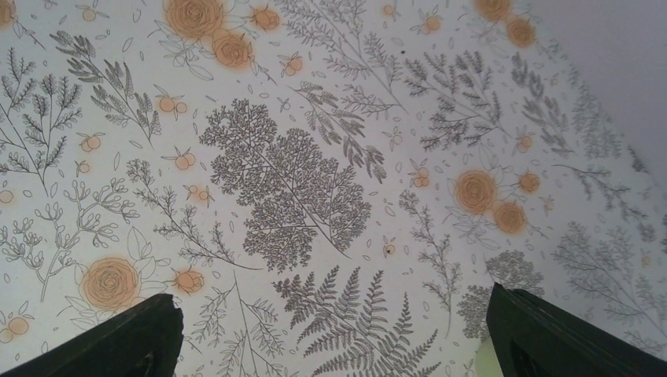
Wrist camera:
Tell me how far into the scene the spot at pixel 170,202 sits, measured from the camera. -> ~260 millimetres.
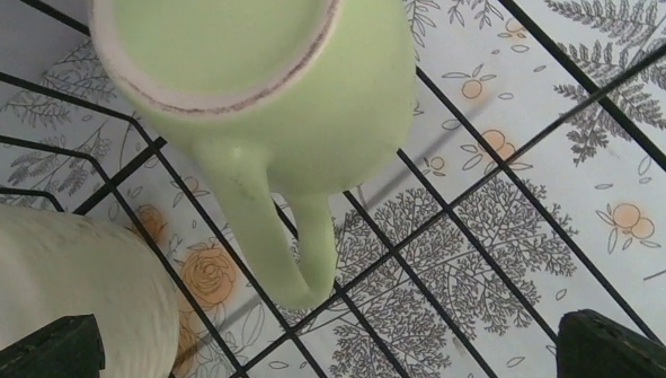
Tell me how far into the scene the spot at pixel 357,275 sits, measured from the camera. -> ~216 millimetres.
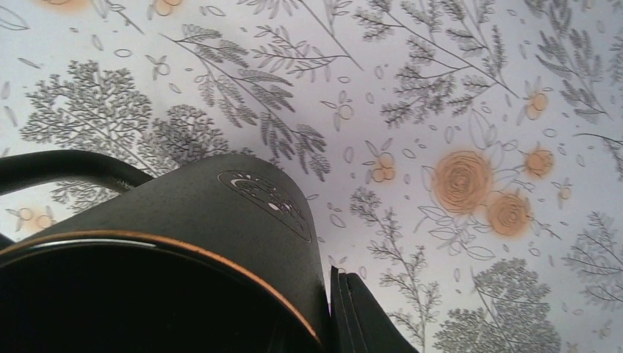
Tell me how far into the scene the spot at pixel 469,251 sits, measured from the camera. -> ~199 millimetres.
